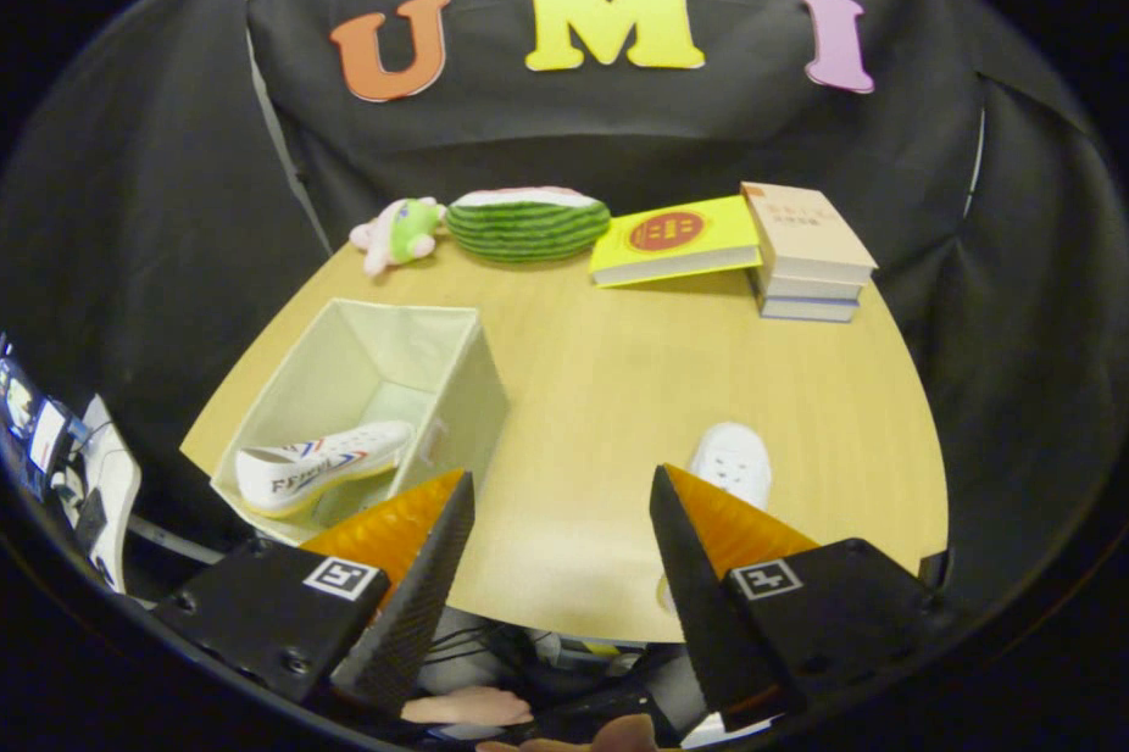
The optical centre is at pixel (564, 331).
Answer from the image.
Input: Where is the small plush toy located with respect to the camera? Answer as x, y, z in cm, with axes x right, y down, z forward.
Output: (-31.5, -21.5, 69.6)
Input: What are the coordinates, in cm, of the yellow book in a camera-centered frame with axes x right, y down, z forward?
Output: (17.3, -16.4, 60.0)
